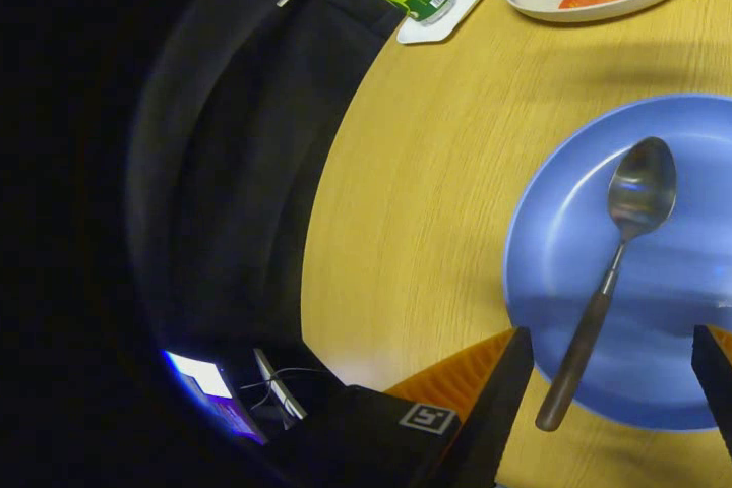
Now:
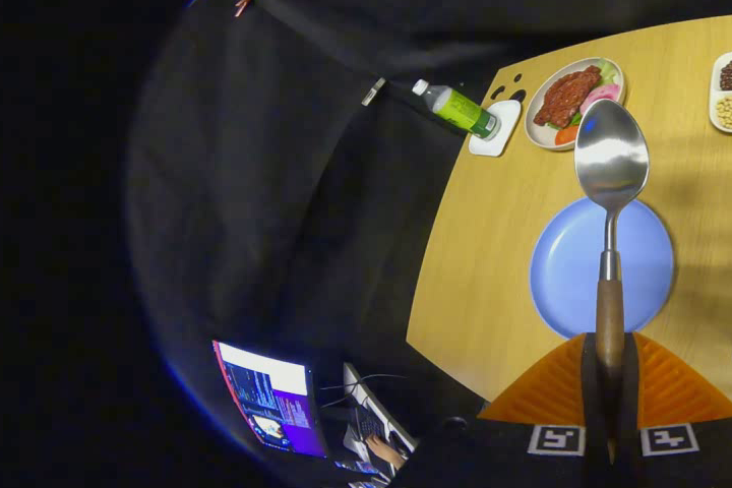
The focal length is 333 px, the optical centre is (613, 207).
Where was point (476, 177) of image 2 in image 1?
[399, 81]
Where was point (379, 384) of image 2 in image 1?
[295, 378]
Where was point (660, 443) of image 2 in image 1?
on the gripper
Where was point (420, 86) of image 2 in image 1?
out of view
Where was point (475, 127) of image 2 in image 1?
[413, 1]
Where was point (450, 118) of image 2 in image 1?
out of view
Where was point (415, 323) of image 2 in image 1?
[308, 321]
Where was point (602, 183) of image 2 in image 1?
moved
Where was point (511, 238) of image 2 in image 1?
[453, 185]
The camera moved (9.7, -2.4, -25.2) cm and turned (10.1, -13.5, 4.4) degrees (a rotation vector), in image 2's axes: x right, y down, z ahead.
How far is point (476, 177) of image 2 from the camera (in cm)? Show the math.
Same point in image 1: (399, 81)
Lens distortion: too large to triangulate
Depth ≈ 63.7 cm
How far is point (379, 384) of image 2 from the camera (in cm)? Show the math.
Same point in image 1: (295, 378)
Lens distortion: too large to triangulate
Depth ≈ 74.8 cm
